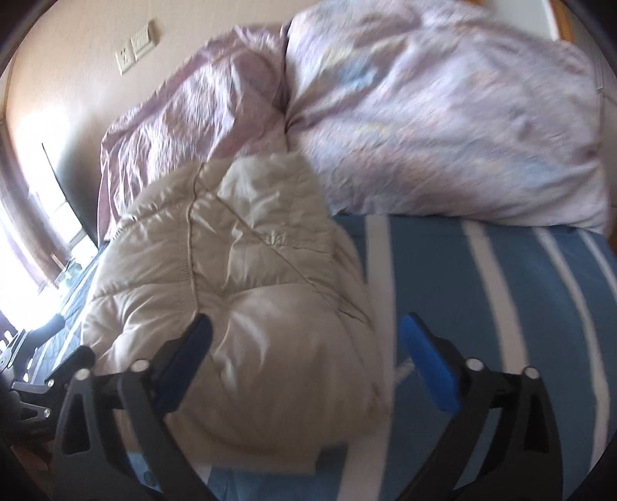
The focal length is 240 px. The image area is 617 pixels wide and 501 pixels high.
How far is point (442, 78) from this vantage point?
0.605 feet

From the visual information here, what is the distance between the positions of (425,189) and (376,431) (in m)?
0.25

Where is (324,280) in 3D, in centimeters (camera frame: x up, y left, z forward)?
(-2.0, -1.2, 16.3)

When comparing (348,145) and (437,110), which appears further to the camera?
(348,145)

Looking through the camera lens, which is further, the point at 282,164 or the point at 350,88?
the point at 350,88

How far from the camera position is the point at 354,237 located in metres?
0.28

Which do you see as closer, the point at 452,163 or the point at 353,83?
the point at 452,163

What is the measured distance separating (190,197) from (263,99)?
20.1cm

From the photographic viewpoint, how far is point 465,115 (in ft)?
0.60

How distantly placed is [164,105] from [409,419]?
0.59 metres

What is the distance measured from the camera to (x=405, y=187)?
10.18 inches

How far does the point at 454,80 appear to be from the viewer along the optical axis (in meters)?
0.18

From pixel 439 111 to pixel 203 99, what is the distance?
0.34 metres

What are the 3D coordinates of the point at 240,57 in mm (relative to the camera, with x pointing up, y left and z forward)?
(292, 100, 256)

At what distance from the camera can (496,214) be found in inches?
9.02

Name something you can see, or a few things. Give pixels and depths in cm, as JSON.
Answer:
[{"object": "jacket", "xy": [239, 278], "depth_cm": 15.6}]

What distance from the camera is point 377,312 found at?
207mm

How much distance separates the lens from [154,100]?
0.33 meters
